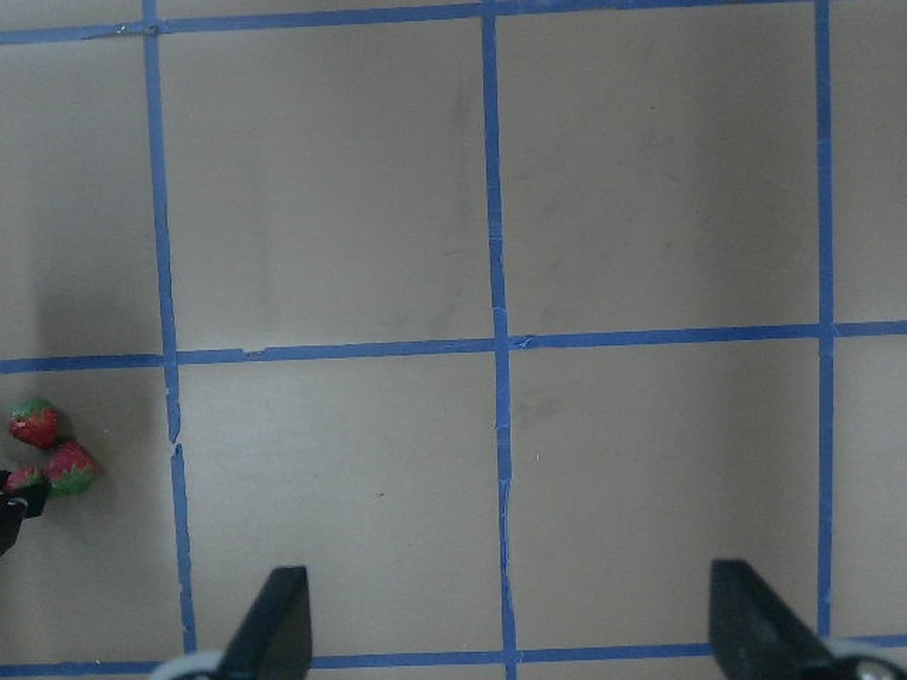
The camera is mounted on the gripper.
[request] Does the strawberry seen at (33, 418) lie closer than 850 mm to the tips of the claw? True or false?
[reply] true
